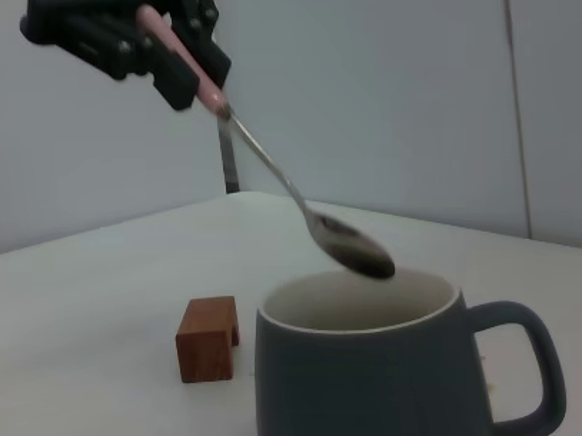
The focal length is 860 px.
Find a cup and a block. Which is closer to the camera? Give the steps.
Cup: at (371, 386), depth: about 31.0 cm
Block: at (209, 329), depth: about 50.3 cm
Comparison: 31.0 < 50.3
Closer: cup
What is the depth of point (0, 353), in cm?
60.2
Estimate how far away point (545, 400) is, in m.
0.36
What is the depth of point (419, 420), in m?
0.31
